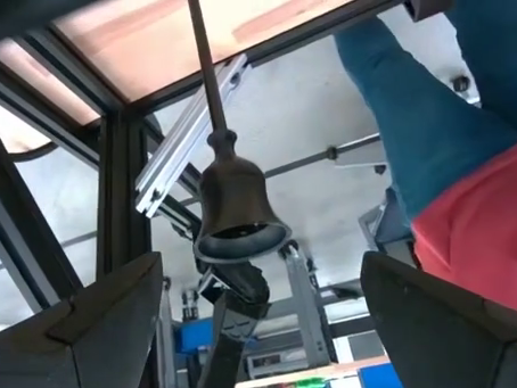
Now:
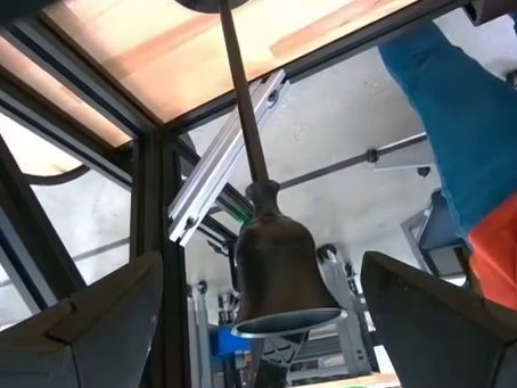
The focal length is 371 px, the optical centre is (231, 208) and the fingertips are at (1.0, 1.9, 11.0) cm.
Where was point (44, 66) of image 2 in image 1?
[18, 40]
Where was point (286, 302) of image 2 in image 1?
[238, 215]
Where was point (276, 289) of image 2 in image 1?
[230, 205]
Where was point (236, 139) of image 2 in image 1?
[199, 118]
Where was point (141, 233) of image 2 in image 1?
[109, 207]
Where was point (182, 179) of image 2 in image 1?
[148, 156]
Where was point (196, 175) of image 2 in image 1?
[161, 151]
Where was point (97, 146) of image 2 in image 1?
[65, 123]
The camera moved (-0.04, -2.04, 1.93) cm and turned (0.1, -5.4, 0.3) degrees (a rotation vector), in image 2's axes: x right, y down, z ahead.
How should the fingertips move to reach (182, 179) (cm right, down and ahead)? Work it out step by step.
In image 1: (148, 156)
Lens distortion: small
Without the rotation = (148, 156) rotated by (-0.1, 5.4, -0.3) degrees = (184, 158)
Parallax in y = 158 - 179 = -21 px
Pixels from centre = 158 - 208 = -50 px
Depth = (focal length · move down - pixels from centre · move ahead) / parallax = (371 · (-2.04) - (-50) · 1.93) / (-21) = (-756.84 - (-96.5)) / (-21) = -660.34 / (-21) = 31.4 cm
Right of the camera = (x - centre x) · depth / focal length = (182 - 231) · 31.4 / 371 = -4.1 cm
Down from the camera = (y - centre y) · depth / focal length = (179 - 208) · 31.4 / 371 = -2.5 cm
Offset = (right, down, depth) - fingertips = (-4.1, -2.5, 31.4) - (1.0, 1.9, 11.0) = (-5.1, -4.4, 20.4) cm
Between the fingers? no
